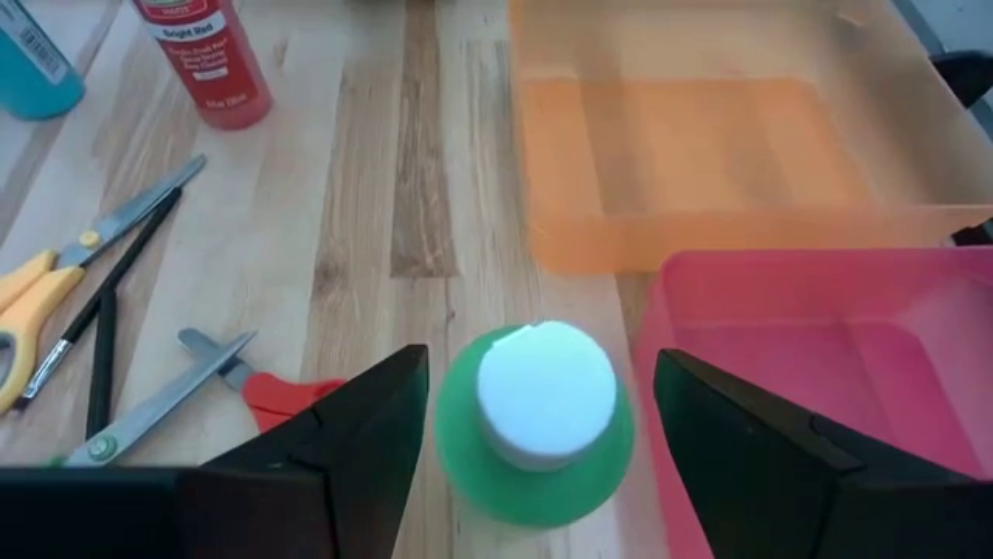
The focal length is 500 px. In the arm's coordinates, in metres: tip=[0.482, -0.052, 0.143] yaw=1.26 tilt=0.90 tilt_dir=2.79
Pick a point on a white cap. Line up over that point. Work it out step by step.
White cap: at (540, 395)
Where the gripper would land: (546, 368)
Offset right in the image ≈ -0.003 m
Offset up in the image ≈ -0.009 m
Image right, in the arm's axes = (cos(yaw), sin(yaw)) = (cos(1.26), sin(1.26)) = (0.306, 0.952)
Image up, in the arm's axes = (-sin(yaw), cos(yaw)) = (-0.952, 0.306)
Move = offset right × image right + offset up × image up = -0.003 × (0.306, 0.952) + (-0.009) × (-0.952, 0.306) = (0.008, -0.006) m
New position = tip + move = (0.482, -0.052) + (0.008, -0.006) = (0.490, -0.058) m
Distance to move = √(0.008² + (-0.006)²) = 0.010 m
Lined up already (within 0.02 m)? 0.010 < 0.02, so yes
